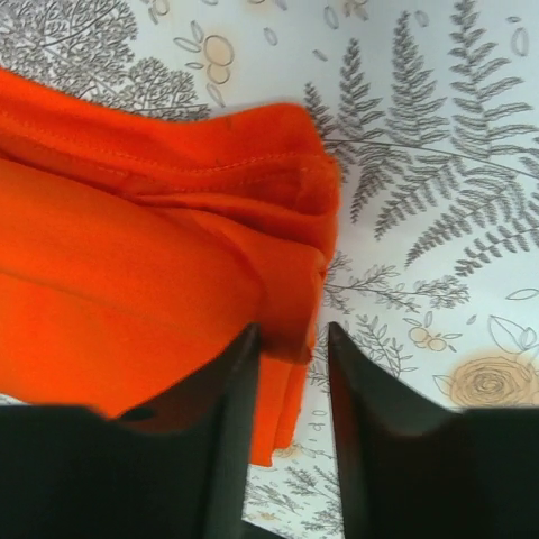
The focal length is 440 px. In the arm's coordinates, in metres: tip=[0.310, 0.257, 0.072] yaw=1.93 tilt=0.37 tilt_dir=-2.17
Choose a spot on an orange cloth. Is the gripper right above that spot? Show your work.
Orange cloth: at (112, 241)
Going straight down, the gripper lands at: (294, 326)
Offset right in the image ≈ -0.073 m
Offset up in the image ≈ 0.018 m
Image right, in the arm's axes = (cos(yaw), sin(yaw)) = (cos(1.93), sin(1.93)) = (-0.352, 0.936)
Image up, in the arm's axes = (-sin(yaw), cos(yaw)) = (-0.936, -0.352)
Move = offset right × image right + offset up × image up = -0.073 × (-0.352, 0.936) + 0.018 × (-0.936, -0.352) = (0.009, -0.075) m
New position = tip + move = (0.310, 0.257) + (0.009, -0.075) = (0.319, 0.182) m
Length of the move = √(0.009² + (-0.075)²) = 0.076 m
Lined up (within 0.02 m)? 0.076 ≥ 0.02, so no
